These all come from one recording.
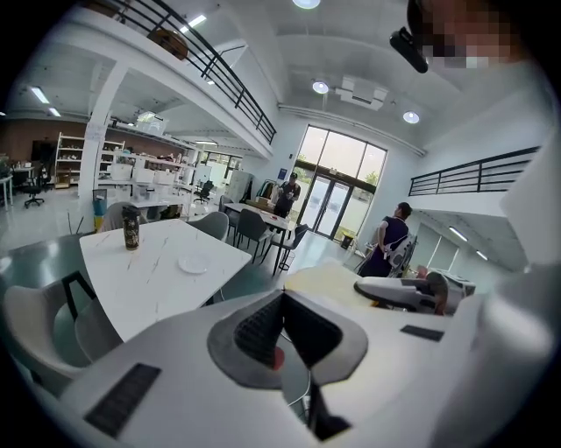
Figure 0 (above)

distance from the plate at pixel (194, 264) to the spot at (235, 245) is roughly 173 cm
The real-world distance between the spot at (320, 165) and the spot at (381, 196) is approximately 266 cm.
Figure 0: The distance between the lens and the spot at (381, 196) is 427 cm.
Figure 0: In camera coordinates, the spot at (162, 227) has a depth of 67 cm.
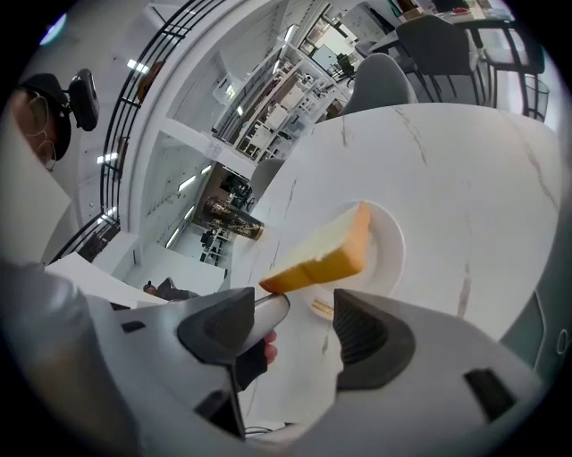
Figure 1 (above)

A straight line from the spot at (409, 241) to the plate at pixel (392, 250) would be 2 cm long.
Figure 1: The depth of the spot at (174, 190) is 328 cm.
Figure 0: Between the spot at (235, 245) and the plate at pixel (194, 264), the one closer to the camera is the plate at pixel (194, 264).
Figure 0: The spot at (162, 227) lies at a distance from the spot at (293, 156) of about 511 cm.
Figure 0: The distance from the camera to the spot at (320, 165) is 487 cm.
